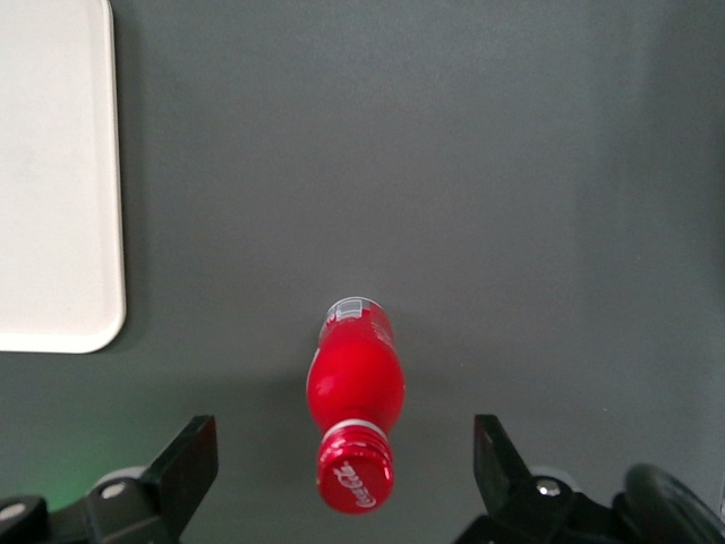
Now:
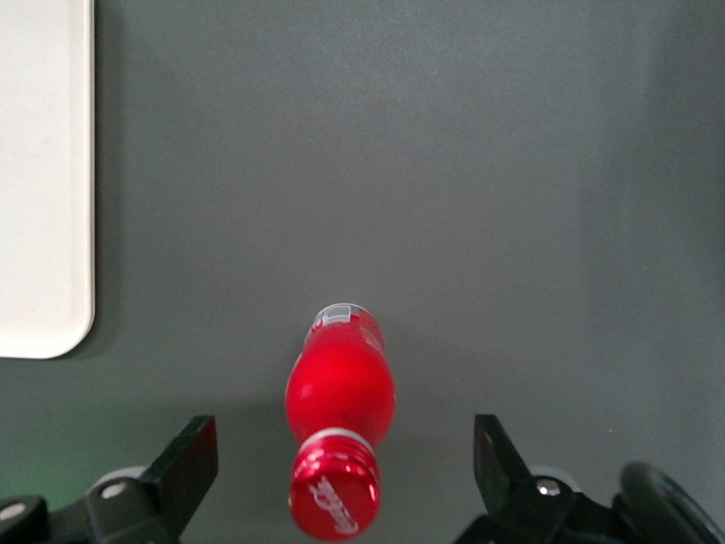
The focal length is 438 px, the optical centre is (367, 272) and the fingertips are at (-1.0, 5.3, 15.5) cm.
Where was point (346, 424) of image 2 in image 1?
[362, 415]
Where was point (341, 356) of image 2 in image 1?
[355, 351]
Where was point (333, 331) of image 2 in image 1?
[347, 326]
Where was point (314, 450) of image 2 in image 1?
[336, 439]
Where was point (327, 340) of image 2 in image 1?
[342, 336]
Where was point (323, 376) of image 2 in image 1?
[340, 371]
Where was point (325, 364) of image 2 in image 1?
[341, 359]
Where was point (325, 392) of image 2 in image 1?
[343, 386]
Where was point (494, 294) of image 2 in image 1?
[495, 285]
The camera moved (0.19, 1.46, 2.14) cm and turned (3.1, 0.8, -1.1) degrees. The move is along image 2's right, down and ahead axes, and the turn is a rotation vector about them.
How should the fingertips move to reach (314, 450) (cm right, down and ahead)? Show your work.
Match in image 1: (336, 439)
Lens distortion: small
Corrected for the turn = (336, 439) rotated by (-3.1, -0.8, 1.1) degrees = (326, 466)
Shift in y = 466 - 450 = 16 px
Pixels from centre = 466 - 272 = 194 px
Depth = (focal length * move down - pixels from centre * move ahead) / shift = (438 * 1.46 - 194 * 2.14) / 16 = (639.48 - 415.16) / 16 = 224.32 / 16 = 14.0 cm
Right of the camera = (x - centre x) * depth / focal length = (314 - 367) * 14.0 / 438 = -1.7 cm
Down from the camera = (y - centre y) * depth / focal length = (450 - 272) * 14.0 / 438 = 5.7 cm
Offset = (right, down, depth) - fingertips = (-1.7, 5.7, 14.0) - (-1.0, 5.3, 15.5) = (-0.7, 0.4, -1.5) cm
Would closing now pinch that exact spot? yes
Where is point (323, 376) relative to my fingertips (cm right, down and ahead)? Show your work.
Match in image 1: (340, 371)
Lens distortion: small
Corrected for the turn = (340, 371) rotated by (-3.1, -0.8, 1.1) degrees = (331, 396)
Shift in y = 396 - 376 = 20 px
Pixels from centre = 396 - 272 = 124 px
Depth = (focal length * move down - pixels from centre * move ahead) / shift = (438 * 1.46 - 124 * 2.14) / 20 = (639.48 - 265.36) / 20 = 374.12 / 20 = 18.7 cm
Right of the camera = (x - centre x) * depth / focal length = (323 - 367) * 18.7 / 438 = -1.9 cm
Down from the camera = (y - centre y) * depth / focal length = (376 - 272) * 18.7 / 438 = 4.4 cm
Offset = (right, down, depth) - fingertips = (-1.9, 4.4, 18.7) - (-1.0, 5.3, 15.5) = (-0.9, -0.9, 3.2) cm
Would closing now pinch that exact spot? no
